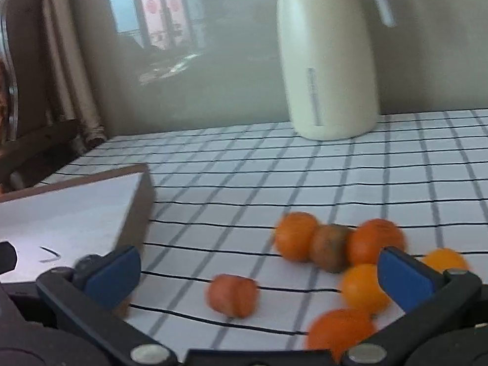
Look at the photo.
### Comparing closeness to the camera, which of these claims is accurate: the cream thermos jug is nearer or the reddish fruit at [232, 295] is nearer?
a: the reddish fruit is nearer
b: the cream thermos jug is nearer
a

### A person stands in front of the camera, facing it. Which of their hands, left or right, is nearer to the box at [71, 212]?
a: right
b: left
a

### Which way should the brown kiwi slide to reach the farther side edge of the photo, left or right?
a: left
b: right
a

### From the viewpoint of someone facing the lens, which side is the cream thermos jug on when compared to the reddish fruit at [232, 295], right or left?
a: left
b: right
a

### Were the brown kiwi swapped with the reddish fruit at [232, 295], would the brown kiwi move toward the right side of the frame?
a: no
b: yes
a

### If the photo were rotated a quarter turn counterclockwise, would the cream thermos jug end up nearer the top or bottom?
a: bottom
b: top
b

